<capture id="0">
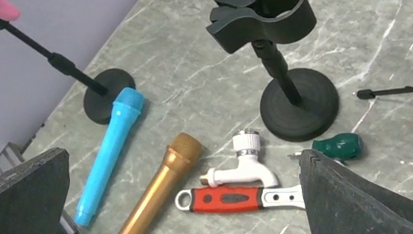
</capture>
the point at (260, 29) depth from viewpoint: 373 millimetres.
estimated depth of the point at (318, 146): 511 millimetres.
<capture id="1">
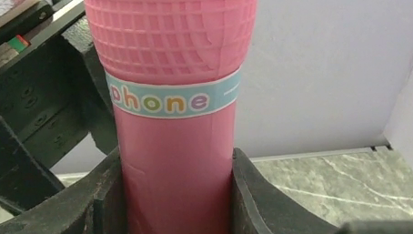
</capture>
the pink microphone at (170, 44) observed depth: 88 millimetres.
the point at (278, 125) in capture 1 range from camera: 696 millimetres.
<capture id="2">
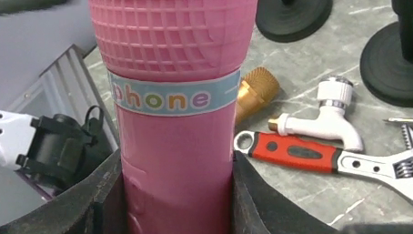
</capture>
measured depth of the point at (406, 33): 396 millimetres.
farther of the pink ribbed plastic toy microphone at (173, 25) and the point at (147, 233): The point at (147, 233).
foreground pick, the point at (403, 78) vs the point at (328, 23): The point at (403, 78).
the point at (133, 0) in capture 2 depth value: 83 millimetres.
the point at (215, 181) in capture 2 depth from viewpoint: 112 millimetres.
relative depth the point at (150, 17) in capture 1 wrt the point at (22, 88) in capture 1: -56 millimetres.
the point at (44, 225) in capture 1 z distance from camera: 77 millimetres.
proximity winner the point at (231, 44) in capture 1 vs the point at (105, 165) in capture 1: The point at (231, 44) in capture 1.
